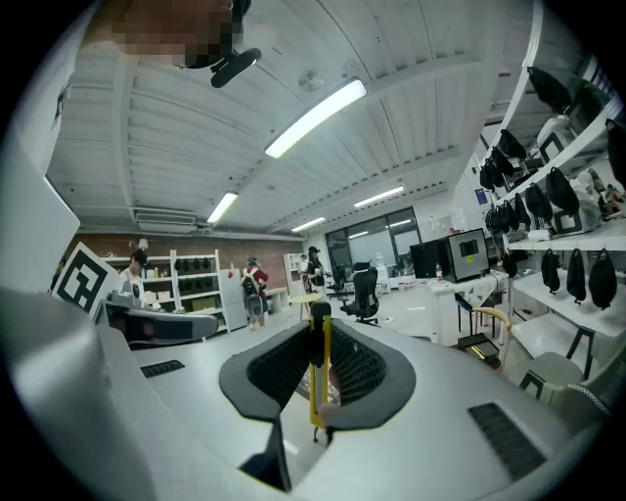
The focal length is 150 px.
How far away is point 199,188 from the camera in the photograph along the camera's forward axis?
206.9cm

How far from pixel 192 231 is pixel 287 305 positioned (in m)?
3.532

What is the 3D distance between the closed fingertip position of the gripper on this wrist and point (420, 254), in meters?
2.013

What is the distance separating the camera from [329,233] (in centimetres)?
553.7

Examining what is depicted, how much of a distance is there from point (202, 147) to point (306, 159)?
4.900 feet

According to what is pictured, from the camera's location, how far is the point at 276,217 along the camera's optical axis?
13.757 feet

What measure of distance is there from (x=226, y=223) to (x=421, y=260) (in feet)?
14.722

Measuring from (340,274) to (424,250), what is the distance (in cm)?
365.2

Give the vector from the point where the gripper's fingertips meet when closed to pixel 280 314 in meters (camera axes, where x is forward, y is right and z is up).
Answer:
(3.877, -1.130, -1.879)

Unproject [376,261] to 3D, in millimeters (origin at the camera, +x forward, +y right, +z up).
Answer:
(4716, 1882, -458)

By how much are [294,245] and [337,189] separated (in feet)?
10.553

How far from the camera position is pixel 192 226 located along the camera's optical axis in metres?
2.734

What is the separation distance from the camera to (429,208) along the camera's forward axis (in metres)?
3.673

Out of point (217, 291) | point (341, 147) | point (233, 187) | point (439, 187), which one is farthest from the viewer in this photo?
point (439, 187)

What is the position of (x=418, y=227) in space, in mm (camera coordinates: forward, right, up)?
(4027, 3032, 630)

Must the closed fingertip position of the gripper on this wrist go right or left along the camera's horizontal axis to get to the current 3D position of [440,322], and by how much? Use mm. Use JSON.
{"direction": "right", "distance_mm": 1207}

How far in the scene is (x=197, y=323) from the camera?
0.133 m

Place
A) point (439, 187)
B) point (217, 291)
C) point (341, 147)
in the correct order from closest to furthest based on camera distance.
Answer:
point (341, 147) < point (217, 291) < point (439, 187)

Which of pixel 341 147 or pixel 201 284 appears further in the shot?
pixel 201 284

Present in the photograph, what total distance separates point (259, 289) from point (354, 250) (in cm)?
355.6

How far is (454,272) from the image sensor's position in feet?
3.630

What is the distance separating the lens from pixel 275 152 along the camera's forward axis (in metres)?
1.418

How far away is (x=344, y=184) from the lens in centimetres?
308.6

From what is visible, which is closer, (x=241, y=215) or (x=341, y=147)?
(x=341, y=147)

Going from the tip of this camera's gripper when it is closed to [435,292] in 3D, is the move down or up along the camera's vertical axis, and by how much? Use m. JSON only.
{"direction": "down", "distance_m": 0.367}

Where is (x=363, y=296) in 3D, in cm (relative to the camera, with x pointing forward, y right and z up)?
(204.3, 63.9, -71.4)
